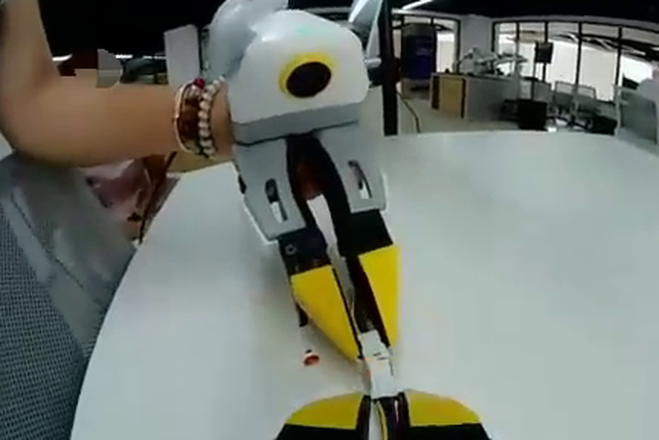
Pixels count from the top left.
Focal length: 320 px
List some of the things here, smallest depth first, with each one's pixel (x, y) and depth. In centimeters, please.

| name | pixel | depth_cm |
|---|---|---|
| beaded bracelet | [194, 101] | 19.4 |
| office chair | [586, 109] | 407.3 |
| office chair | [562, 98] | 438.5 |

